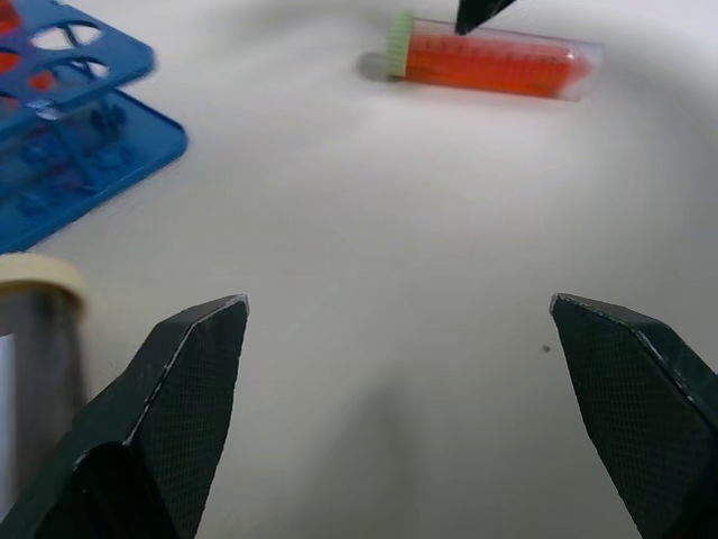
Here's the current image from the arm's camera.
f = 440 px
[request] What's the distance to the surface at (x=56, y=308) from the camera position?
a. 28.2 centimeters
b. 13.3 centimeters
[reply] b
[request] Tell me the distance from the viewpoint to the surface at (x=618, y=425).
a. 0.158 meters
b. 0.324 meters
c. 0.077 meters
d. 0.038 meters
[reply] c
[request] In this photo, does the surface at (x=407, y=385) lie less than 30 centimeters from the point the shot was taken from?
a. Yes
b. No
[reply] a
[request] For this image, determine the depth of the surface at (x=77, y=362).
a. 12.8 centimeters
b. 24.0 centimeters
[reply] a
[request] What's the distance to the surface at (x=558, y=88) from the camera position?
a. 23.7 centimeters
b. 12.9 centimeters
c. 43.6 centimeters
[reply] a
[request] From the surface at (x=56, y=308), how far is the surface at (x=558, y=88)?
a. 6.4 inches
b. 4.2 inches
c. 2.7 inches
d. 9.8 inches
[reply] d
